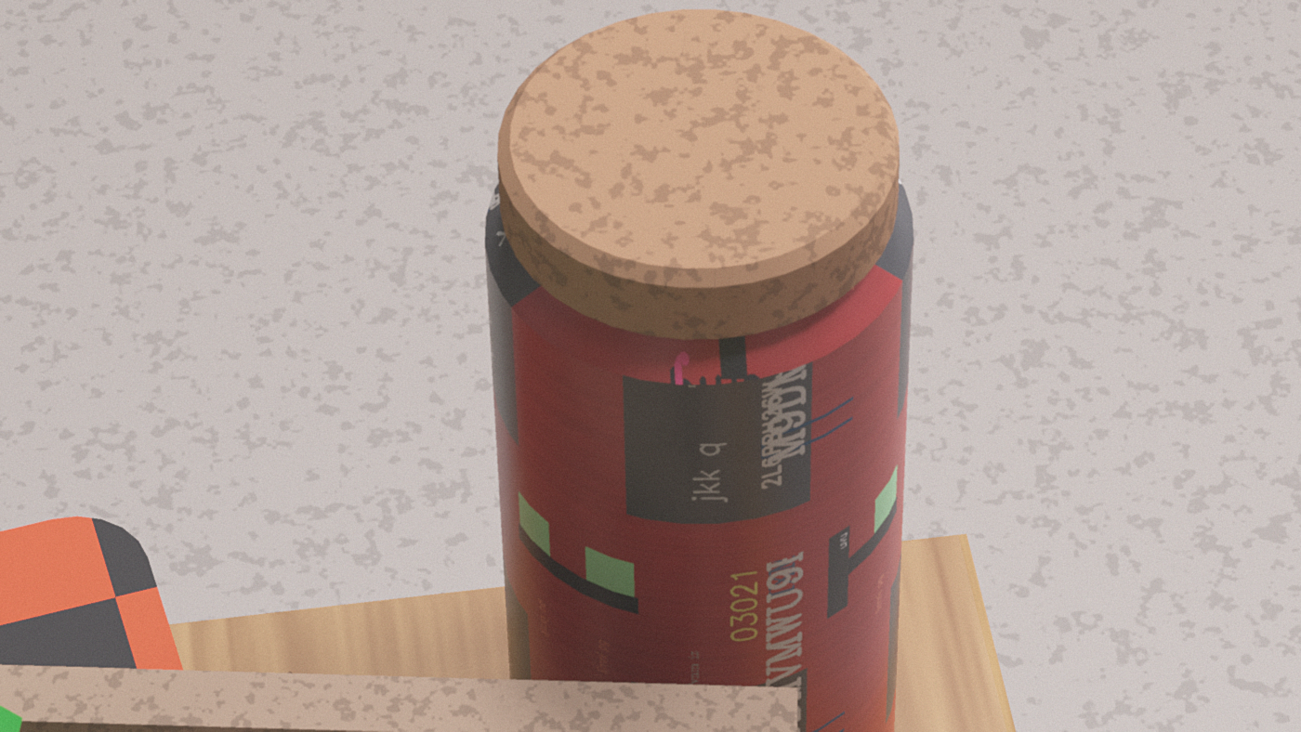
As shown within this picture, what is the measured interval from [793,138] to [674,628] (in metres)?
0.09

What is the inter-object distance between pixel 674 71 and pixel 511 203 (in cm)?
3.6

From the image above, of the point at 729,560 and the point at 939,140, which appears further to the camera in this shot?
the point at 939,140

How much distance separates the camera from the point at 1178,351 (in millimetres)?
1875

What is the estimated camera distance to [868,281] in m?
0.68

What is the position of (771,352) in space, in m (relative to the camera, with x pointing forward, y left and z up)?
(0.669, -0.018, 0.002)

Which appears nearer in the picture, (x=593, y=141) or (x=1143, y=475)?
(x=593, y=141)

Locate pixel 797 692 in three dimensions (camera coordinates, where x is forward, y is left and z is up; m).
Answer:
(0.726, -0.024, -0.053)

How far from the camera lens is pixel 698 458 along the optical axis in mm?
679

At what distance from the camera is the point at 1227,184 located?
1.94m

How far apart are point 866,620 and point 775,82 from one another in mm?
97

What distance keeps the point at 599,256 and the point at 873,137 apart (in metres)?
0.05

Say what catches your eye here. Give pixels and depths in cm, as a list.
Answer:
- jar (703, 364): 66.7 cm

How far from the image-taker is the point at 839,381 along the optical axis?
67.8cm

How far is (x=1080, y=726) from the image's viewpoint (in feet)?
5.70

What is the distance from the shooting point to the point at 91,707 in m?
0.69

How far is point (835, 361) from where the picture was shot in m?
0.67

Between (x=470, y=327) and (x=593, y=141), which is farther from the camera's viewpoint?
(x=470, y=327)
